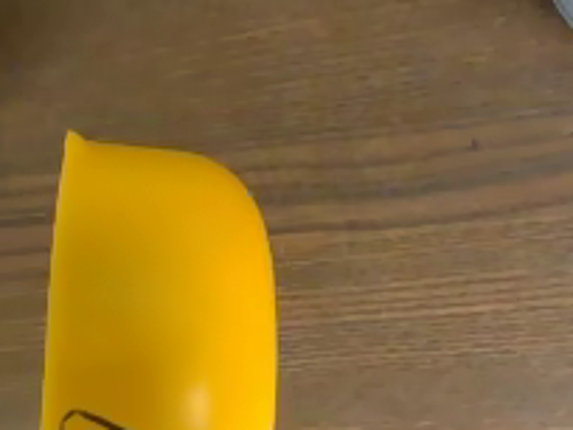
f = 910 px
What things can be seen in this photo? A yellow plastic object, a wood-grain surface, and part of a grey object
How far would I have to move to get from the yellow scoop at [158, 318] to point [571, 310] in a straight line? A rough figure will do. 20 cm
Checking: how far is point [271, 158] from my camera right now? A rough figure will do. 30 cm
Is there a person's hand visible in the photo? No, there is no hand in view.
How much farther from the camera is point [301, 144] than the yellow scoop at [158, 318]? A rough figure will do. 18 cm
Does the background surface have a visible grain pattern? Yes, a wood grain
